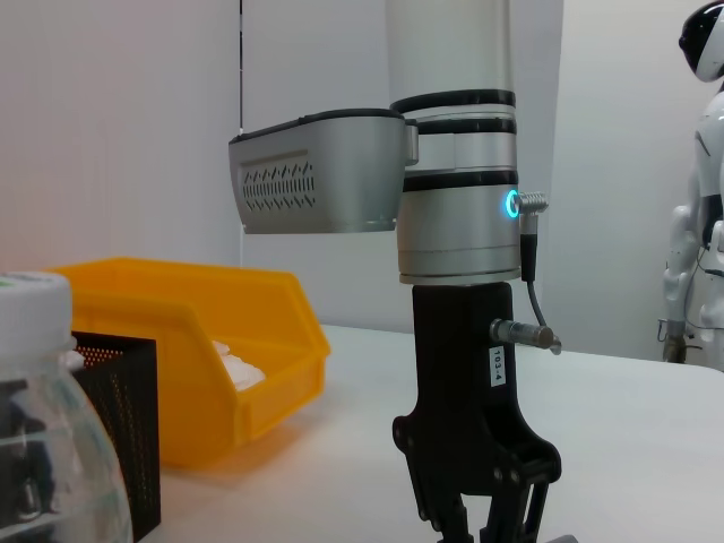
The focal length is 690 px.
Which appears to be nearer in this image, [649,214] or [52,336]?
[52,336]

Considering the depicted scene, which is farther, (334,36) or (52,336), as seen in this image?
(334,36)

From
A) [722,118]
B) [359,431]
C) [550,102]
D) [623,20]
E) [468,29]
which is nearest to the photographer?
[468,29]

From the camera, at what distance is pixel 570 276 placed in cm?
243.0

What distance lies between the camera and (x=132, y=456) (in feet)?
1.21

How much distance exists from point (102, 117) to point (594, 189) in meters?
2.01

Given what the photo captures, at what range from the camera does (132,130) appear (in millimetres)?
710

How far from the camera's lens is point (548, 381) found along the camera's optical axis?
2.226ft

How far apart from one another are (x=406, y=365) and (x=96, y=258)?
1.072 feet

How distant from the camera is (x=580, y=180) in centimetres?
237.8

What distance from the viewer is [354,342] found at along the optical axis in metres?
0.81

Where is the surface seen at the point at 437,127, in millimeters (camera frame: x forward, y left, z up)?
(252, -30, 54)

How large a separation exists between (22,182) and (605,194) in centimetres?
211.2

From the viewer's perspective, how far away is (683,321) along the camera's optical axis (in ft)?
7.02

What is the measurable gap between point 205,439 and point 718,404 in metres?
0.46

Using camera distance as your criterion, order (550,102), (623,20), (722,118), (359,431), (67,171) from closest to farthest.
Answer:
(359,431)
(67,171)
(550,102)
(722,118)
(623,20)

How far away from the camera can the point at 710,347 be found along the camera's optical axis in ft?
5.50

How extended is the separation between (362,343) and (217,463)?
0.35m

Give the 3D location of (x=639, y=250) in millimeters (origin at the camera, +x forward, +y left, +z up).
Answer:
(2340, -961, 82)

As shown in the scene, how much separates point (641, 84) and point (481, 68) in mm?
2280

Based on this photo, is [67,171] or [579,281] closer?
[67,171]

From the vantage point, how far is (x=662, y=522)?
41.5 centimetres

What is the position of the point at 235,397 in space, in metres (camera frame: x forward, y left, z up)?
(0.429, 0.074, -0.077)
